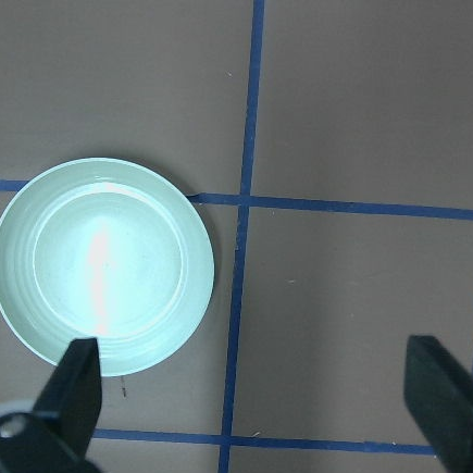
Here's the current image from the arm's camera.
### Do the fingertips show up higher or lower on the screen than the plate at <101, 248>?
Lower

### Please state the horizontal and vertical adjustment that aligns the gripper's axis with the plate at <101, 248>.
12.3 cm left, then 4.8 cm down

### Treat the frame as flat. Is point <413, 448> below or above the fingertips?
Below

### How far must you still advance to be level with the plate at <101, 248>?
Around 30.5 cm

